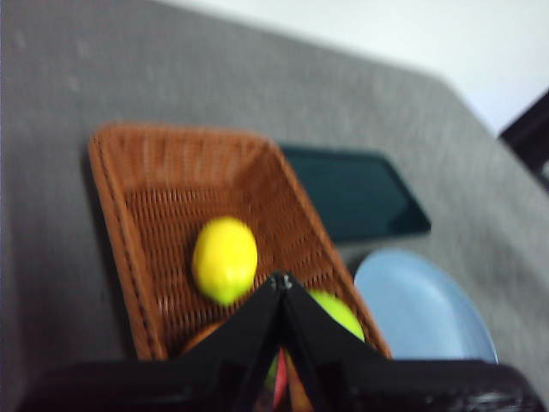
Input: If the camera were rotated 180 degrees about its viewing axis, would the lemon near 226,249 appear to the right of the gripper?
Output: yes
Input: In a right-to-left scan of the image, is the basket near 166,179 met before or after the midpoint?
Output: after
